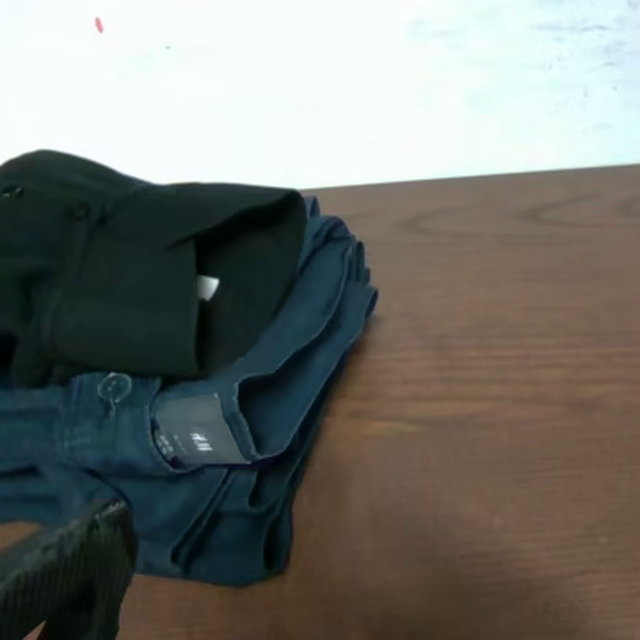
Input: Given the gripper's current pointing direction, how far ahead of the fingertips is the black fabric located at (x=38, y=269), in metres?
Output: Around 0.188 m forward.
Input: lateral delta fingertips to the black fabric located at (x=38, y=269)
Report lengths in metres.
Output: Probably 0.178 m left.
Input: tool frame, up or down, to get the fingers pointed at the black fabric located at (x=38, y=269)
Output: It's down.
